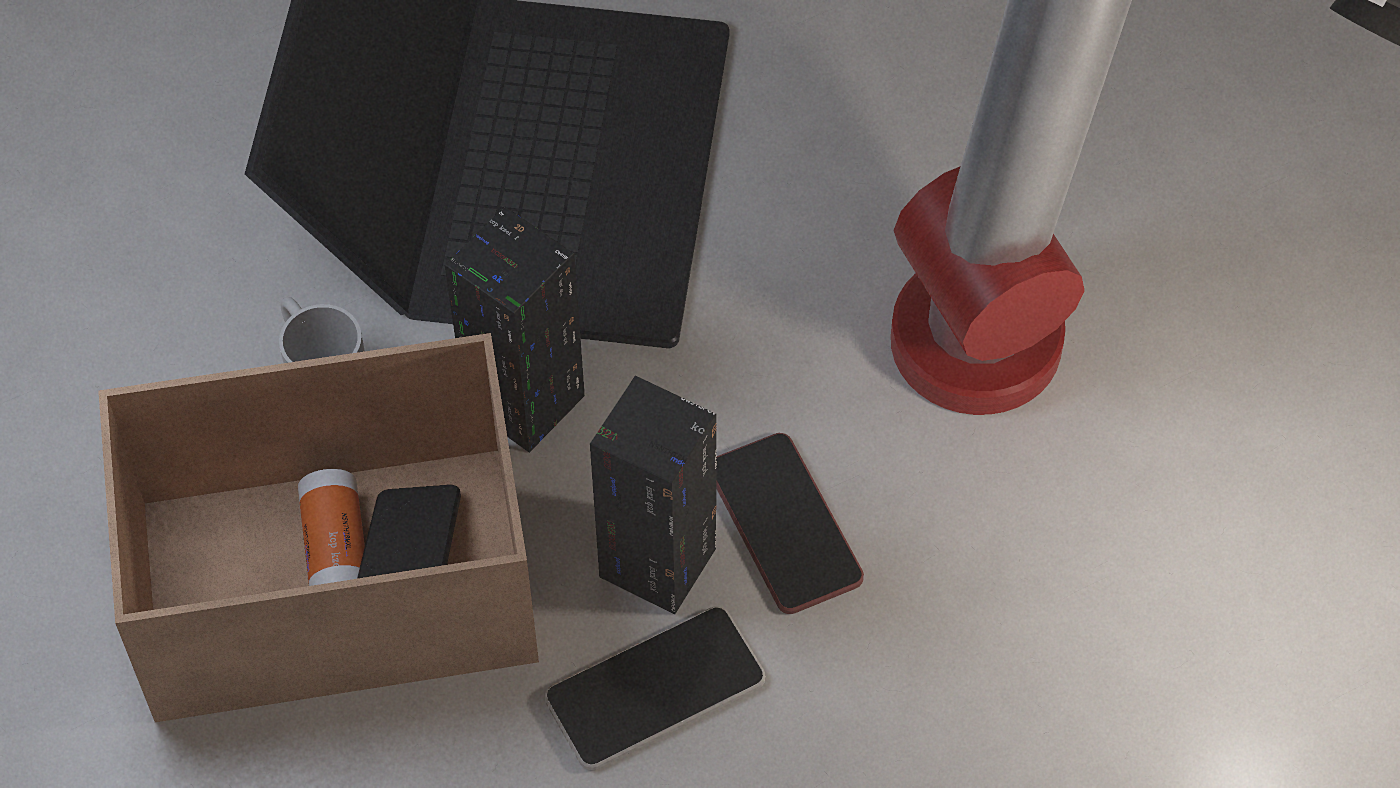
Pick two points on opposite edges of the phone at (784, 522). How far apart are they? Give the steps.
Actual size ≈ 7.3 cm
Edges: (745, 543), (824, 502)
Apparent size = √((824 - 745)² + (543 - 502)²) = 89 px
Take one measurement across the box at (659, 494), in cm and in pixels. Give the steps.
Actual size ≈ 9.8 cm
Edges: (593, 494), (715, 495)
Apparent size = √((715 - 593)² + (495 - 494)²) = 122 px
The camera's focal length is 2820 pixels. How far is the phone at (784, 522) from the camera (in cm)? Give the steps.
Depth = focal length × actual size / apparent size = 2820 × 7.3 / 89 = 231.3 cm
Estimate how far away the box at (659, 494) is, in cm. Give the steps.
Depth = focal length × actual size / apparent size = 2820 × 9.8 / 122 = 226.5 cm
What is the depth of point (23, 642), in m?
2.218
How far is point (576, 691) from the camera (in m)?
2.185
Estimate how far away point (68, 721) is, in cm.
218.2
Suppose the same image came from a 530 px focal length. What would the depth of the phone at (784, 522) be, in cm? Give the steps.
Depth = focal length × actual size / apparent size = 530 × 7.3 / 89 = 43.5 cm
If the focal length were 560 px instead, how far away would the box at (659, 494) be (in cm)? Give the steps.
Depth = focal length × actual size / apparent size = 560 × 9.8 / 122 = 45.0 cm
